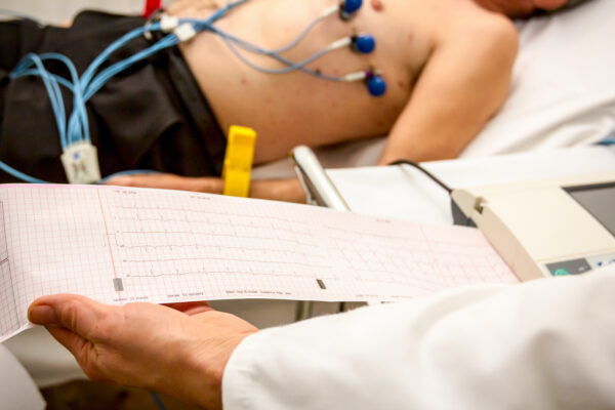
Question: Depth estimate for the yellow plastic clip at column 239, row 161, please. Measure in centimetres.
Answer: Somewhere near 117.6 cm.

